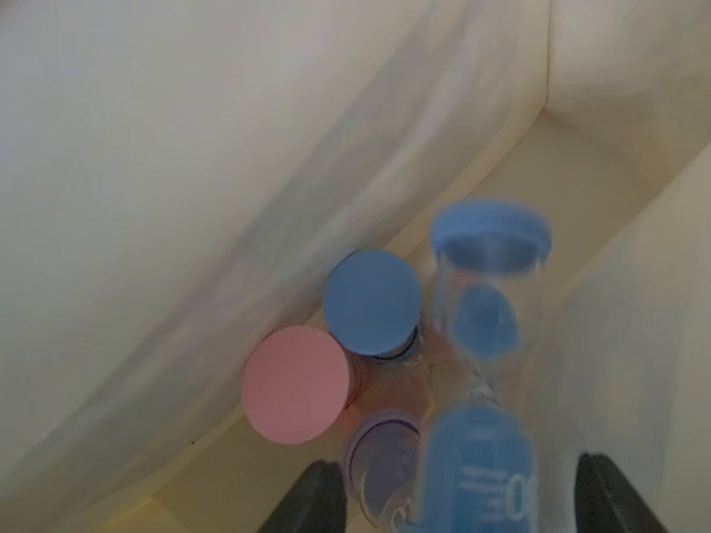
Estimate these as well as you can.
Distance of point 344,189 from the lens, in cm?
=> Approximately 19.4 cm.
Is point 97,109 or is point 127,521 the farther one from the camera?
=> Point 127,521 is further away.
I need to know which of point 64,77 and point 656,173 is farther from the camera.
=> Point 656,173 is more distant.
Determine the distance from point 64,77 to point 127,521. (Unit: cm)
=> I get 25.3 cm.
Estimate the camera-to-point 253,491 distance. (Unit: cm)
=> I'd say 29.7 cm.
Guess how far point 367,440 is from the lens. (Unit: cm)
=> It's 26.0 cm away.
